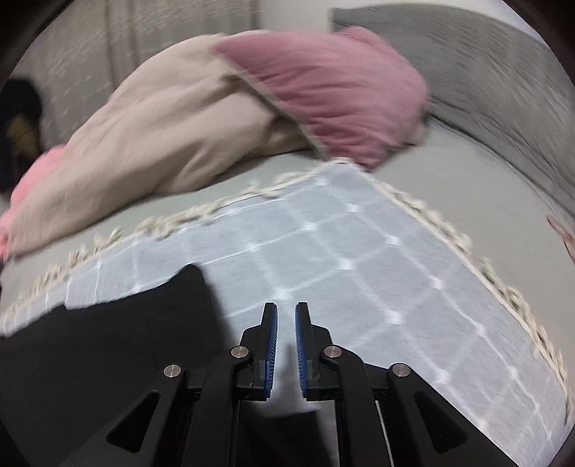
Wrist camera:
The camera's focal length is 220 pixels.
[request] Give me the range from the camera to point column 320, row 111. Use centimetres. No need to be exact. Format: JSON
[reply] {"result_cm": 31}
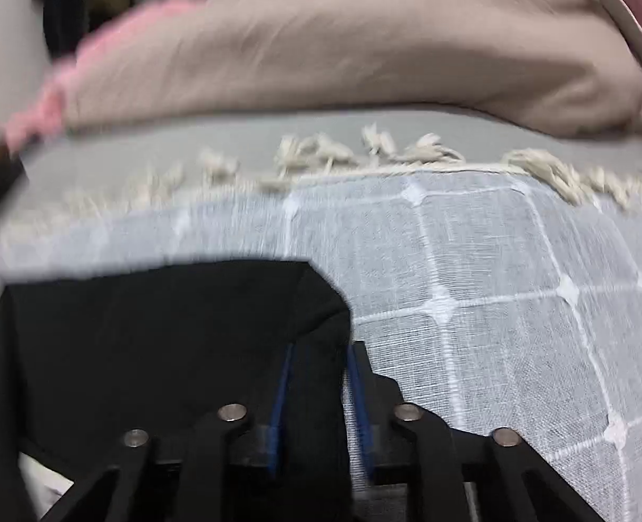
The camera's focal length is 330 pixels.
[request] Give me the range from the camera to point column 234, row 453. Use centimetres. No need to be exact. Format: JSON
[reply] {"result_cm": 7}
